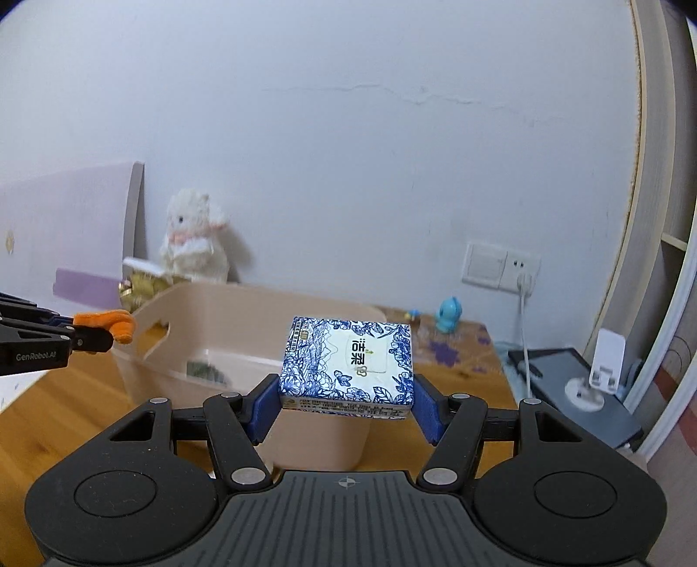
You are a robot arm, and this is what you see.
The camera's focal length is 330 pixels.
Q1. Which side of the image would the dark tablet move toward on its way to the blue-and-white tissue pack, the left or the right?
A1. left

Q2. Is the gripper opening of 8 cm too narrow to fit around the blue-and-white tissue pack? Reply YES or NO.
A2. NO.

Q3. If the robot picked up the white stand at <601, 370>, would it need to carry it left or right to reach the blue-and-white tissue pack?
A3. left

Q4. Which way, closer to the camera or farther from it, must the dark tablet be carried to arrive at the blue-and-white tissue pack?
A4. closer

